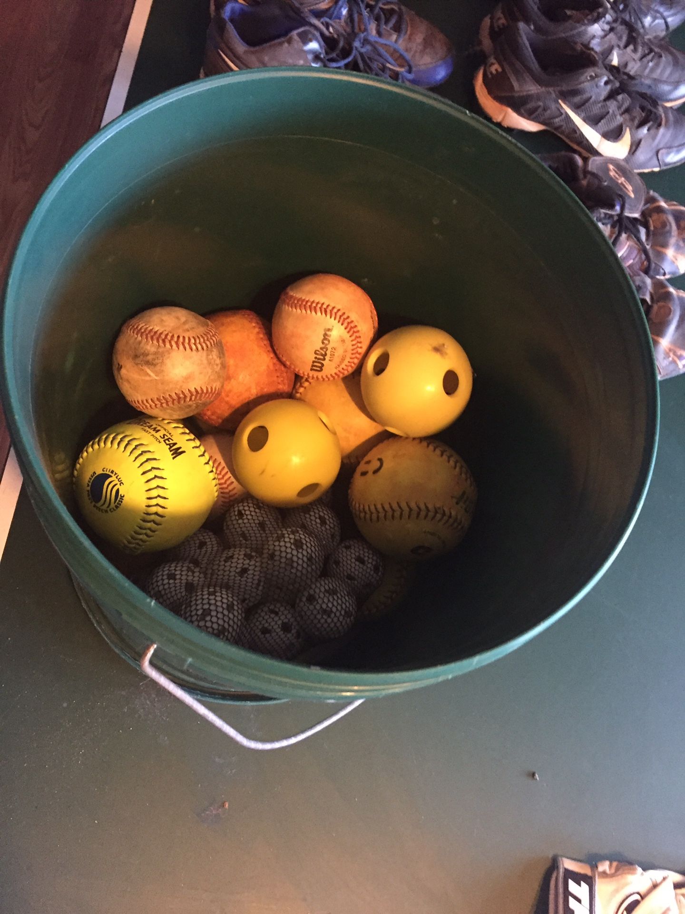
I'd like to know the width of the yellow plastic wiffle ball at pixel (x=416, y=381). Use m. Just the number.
0.073

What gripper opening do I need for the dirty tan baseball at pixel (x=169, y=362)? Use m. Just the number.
0.074

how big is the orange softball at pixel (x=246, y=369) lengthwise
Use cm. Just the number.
8.6

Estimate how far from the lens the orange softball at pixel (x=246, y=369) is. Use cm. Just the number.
59.9

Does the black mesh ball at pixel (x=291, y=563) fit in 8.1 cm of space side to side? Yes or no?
Yes

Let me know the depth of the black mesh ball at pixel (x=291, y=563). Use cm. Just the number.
55.7

